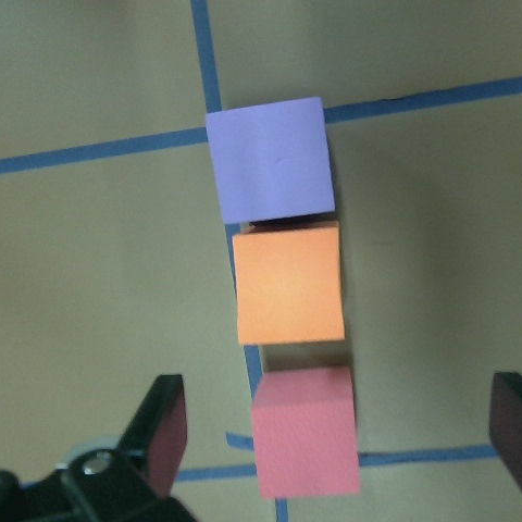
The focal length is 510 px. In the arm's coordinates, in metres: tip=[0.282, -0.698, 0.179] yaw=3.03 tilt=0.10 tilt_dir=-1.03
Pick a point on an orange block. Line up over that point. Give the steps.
Orange block: pixel (286, 269)
Where the gripper would land: (340, 301)
Gap right in the image: about -0.028 m
Gap up in the image: about 0.018 m
Image right, in the arm's axes = (cos(yaw), sin(yaw)) = (cos(3.03), sin(3.03)) = (-0.994, 0.111)
Image up, in the arm's axes = (-sin(yaw), cos(yaw)) = (-0.111, -0.994)
Move = gap right * image right + gap up * image up = -0.028 * (-0.994, 0.111) + 0.018 * (-0.111, -0.994) = (0.026, -0.021) m
Target = tip + move = (0.282, -0.698) + (0.026, -0.021) = (0.308, -0.719) m
Length of the move = sqrt(0.026^2 + (-0.021)^2) = 0.033 m
Lined up before moving (within 0.02 m)? 0.033 >= 0.02, so no
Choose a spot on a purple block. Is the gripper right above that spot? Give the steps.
Purple block: pixel (269, 151)
Where the gripper would land: (340, 301)
Gap right in the image: about -0.035 m
Gap up in the image: about 0.081 m
Image right, in the arm's axes = (cos(yaw), sin(yaw)) = (cos(3.03), sin(3.03)) = (-0.994, 0.111)
Image up, in the arm's axes = (-sin(yaw), cos(yaw)) = (-0.111, -0.994)
Move = gap right * image right + gap up * image up = -0.035 * (-0.994, 0.111) + 0.081 * (-0.111, -0.994) = (0.026, -0.084) m
Target = tip + move = (0.282, -0.698) + (0.026, -0.084) = (0.308, -0.782) m
Length of the move = sqrt(0.026^2 + (-0.084)^2) = 0.088 m
Lined up (within 0.02 m)? 0.088 >= 0.02, so no
